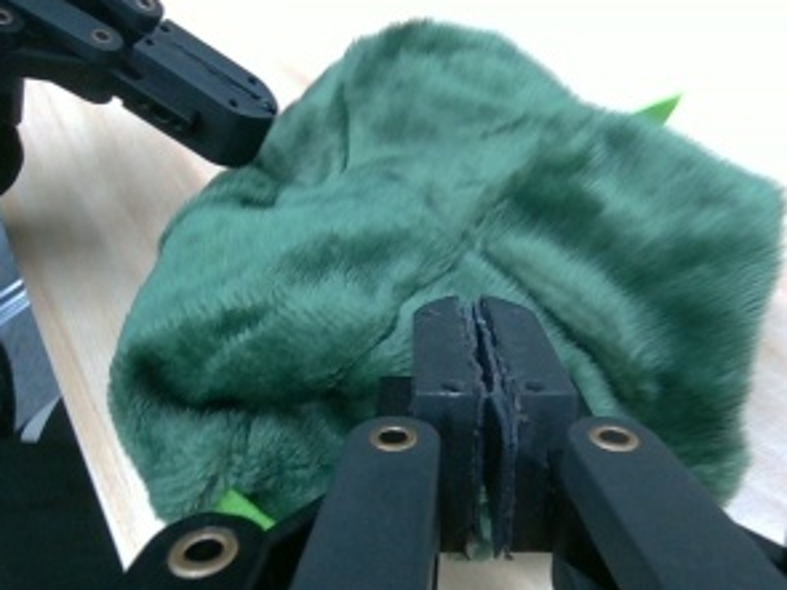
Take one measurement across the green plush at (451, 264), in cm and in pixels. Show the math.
Physical size ≈ 13.0 cm
Edges: (150, 277), (777, 251)
Size in the image = √((777 − 150)² + (277 − 251)²) = 628 px
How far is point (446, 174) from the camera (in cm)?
14.7
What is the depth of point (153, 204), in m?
0.26
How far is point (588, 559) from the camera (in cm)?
6.5
